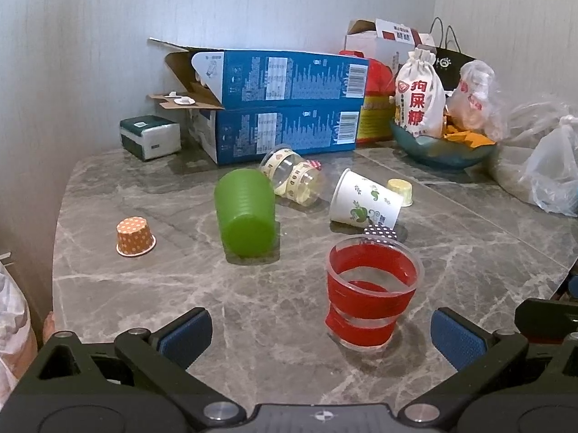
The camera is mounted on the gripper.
1. From the viewpoint of someone standing in front of the camera but facing away from the lens, on which side, left or right, does the ribbed green plastic cup located at 244,213 sit relative to the small orange dotted paper cup located at 135,236?
A: right
B: left
A
2. Which side of the image centre has room free of the small orange dotted paper cup located at 135,236, right or left?
A: right
B: left
A
